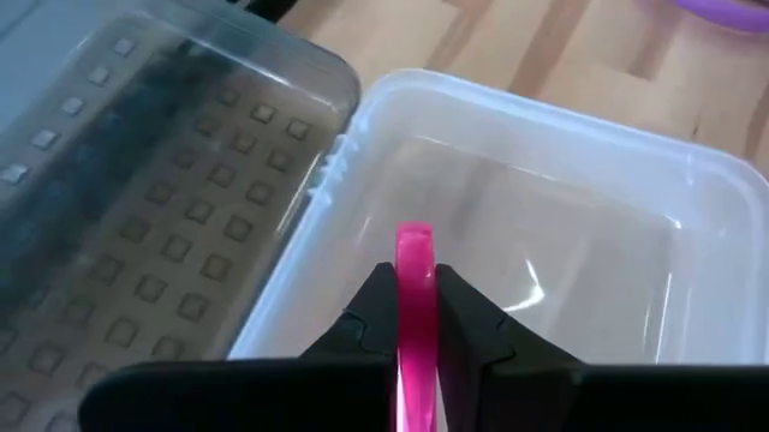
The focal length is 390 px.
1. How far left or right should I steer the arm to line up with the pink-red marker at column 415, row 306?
0.3 cm left
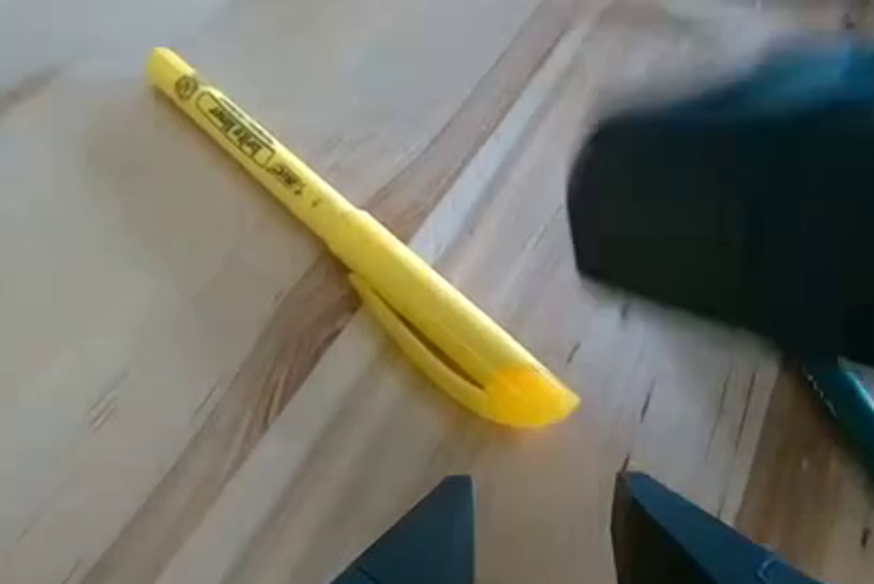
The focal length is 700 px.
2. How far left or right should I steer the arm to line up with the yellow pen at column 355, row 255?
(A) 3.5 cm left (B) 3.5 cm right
(A) 3.5 cm left
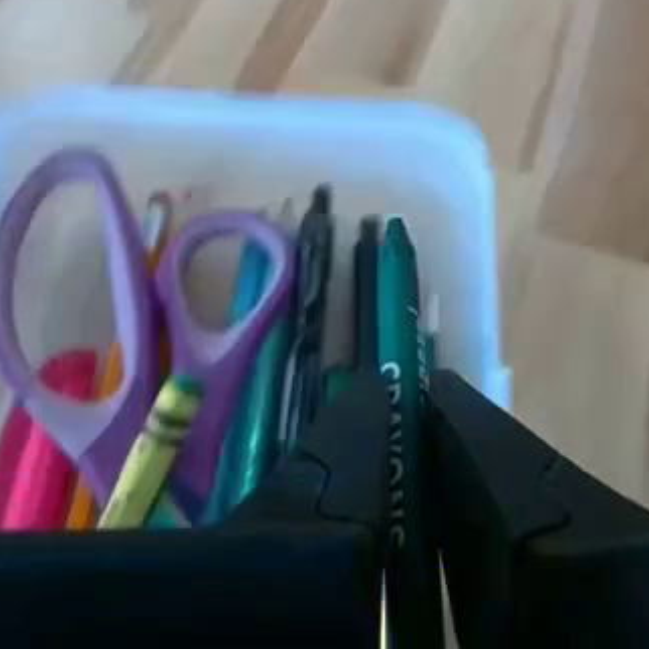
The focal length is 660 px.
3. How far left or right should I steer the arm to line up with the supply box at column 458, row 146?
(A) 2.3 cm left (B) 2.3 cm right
(B) 2.3 cm right
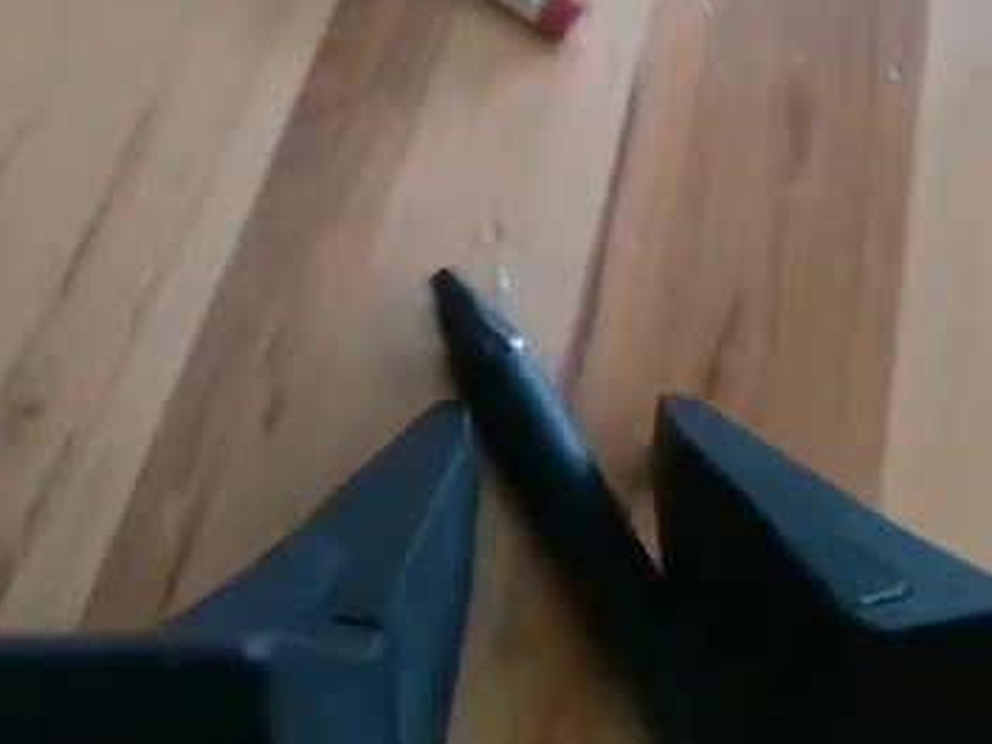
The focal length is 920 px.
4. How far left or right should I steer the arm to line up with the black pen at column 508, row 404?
0.6 cm left
